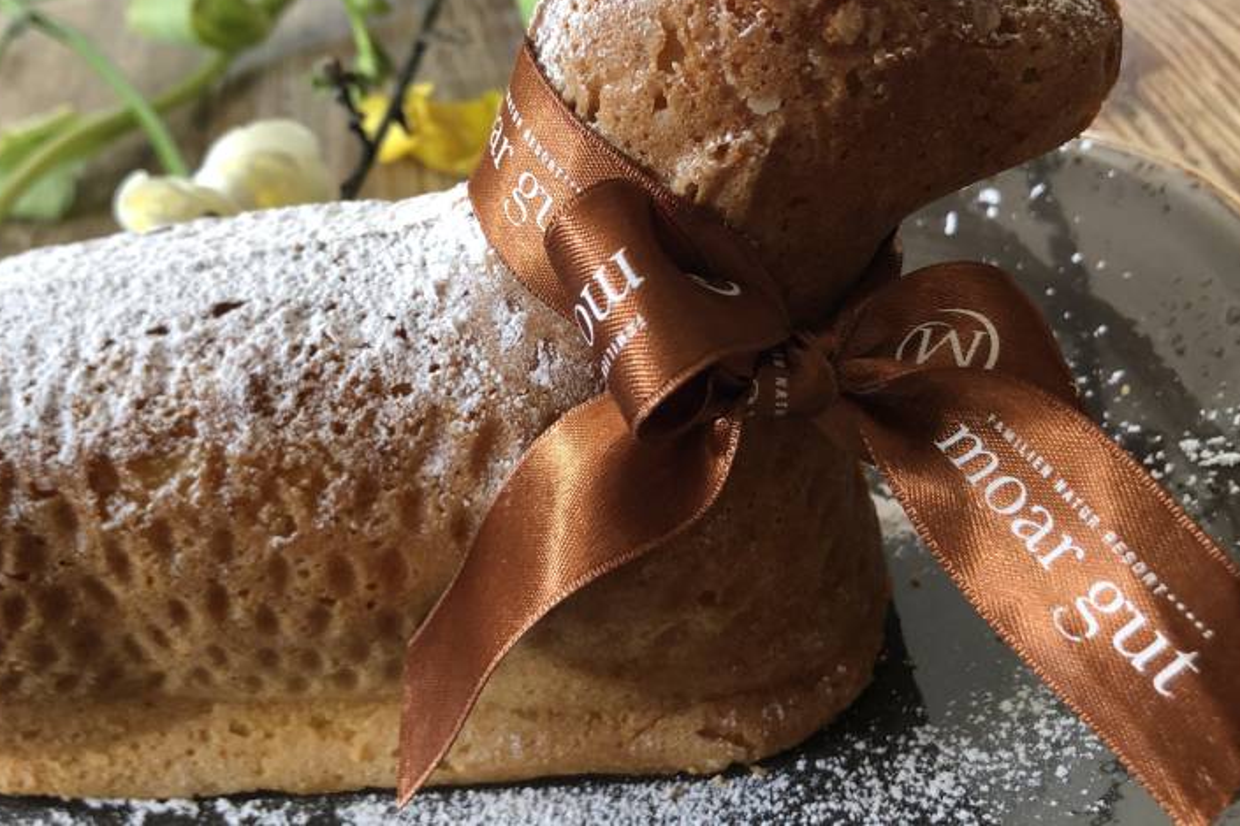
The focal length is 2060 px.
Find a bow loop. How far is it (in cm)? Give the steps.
Location: (658, 311)
Edge pixels: (574, 201), (734, 410)
Size in the image = √((734 - 574)² + (410 - 201)²) = 263 px
Physical size ≈ 3.4 cm
Distance from the camera = focal length × physical size / size in the image = 2060 × 3.4 / 263 = 26.6 cm
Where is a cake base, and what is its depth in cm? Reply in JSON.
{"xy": [361, 740], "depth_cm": 31.2}
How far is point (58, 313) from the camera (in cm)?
30.9
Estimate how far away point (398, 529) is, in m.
0.289
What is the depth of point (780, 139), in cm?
26.8
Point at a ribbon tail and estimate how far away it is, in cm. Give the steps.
Location: (549, 554)
Edge pixels: (398, 797), (718, 420)
Size in the image = √((718 - 398)² + (797 - 420)²) = 494 px
Physical size ≈ 6.7 cm
Distance from the camera = focal length × physical size / size in the image = 2060 × 6.7 / 494 = 27.9 cm
